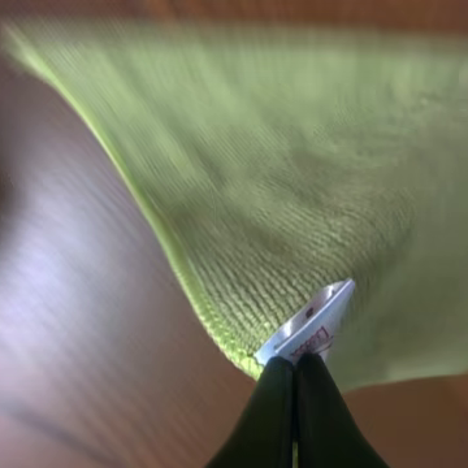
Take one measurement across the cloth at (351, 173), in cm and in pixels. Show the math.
Real span ≈ 21.0 cm
Opposite edges: (341, 386), (358, 33)
Span in pixels = √((358 − 341)² + (386 − 33)²) = 353 px
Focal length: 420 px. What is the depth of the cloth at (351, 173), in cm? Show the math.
Distance from the camera = focal length × real span / span in pixels = 420 × 21.0 / 353 = 25.0 cm
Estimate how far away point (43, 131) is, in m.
0.234
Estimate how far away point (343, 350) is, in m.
0.258
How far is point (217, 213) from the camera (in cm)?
24.3
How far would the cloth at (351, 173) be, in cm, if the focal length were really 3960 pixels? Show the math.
Distance from the camera = focal length × real span / span in pixels = 3960 × 21.0 / 353 = 235.6 cm
